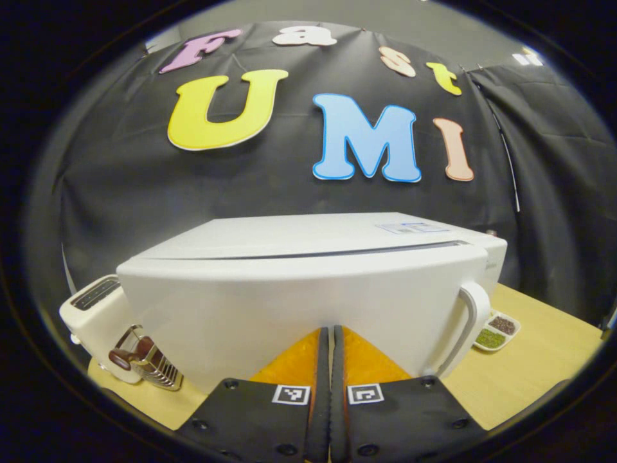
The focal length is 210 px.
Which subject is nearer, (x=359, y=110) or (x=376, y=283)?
(x=376, y=283)

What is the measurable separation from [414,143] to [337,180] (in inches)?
12.78

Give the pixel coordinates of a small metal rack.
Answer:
(152,363)

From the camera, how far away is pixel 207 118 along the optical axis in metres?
0.436

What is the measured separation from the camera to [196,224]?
1.563 ft

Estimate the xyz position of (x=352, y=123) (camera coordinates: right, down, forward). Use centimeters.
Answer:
(11.9, -35.9, 51.6)

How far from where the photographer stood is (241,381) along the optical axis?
0.067 meters

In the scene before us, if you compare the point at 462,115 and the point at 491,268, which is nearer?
the point at 491,268

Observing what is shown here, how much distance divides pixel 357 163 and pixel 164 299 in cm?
56.1

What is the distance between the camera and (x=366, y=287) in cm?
13.3

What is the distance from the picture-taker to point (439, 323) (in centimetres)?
15.0

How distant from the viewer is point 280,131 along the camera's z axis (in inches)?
19.01

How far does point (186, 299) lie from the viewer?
127 mm

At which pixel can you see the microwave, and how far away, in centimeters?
[316, 290], 13.1 centimeters

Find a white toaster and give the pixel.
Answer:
[94,315]

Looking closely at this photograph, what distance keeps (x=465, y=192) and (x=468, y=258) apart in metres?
0.710

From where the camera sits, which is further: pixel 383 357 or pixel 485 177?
pixel 485 177

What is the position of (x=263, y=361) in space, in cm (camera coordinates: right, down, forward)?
(-4.4, 13.0, 14.6)

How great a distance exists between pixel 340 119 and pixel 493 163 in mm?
802

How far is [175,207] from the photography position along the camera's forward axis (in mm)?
453
